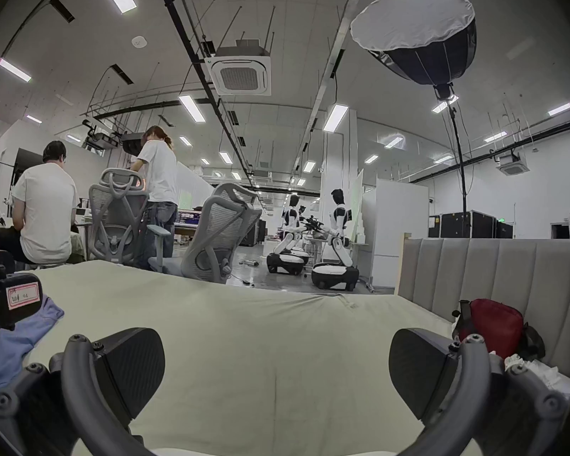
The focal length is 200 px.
[INFO] true distance the spot at column 240, row 207 to the spot at column 251, row 90: 2.95 m
[INFO] camera range to the spot at column 352, row 249: 3.49 m
[INFO] deeper object, the spot at column 373, row 176 vs the spot at column 251, row 90: the spot at column 373, row 176
[INFO] the spot at column 347, row 120 camera distance: 5.81 m
[INFO] the spot at column 296, row 54 camera distance: 3.62 m
[INFO] the spot at column 378, row 131 camera distance: 6.27 m
[INFO] 3D distance between the spot at column 352, row 249 and the spot at column 378, row 131: 5.22 m
[INFO] depth of the spot at column 240, row 207: 1.17 m
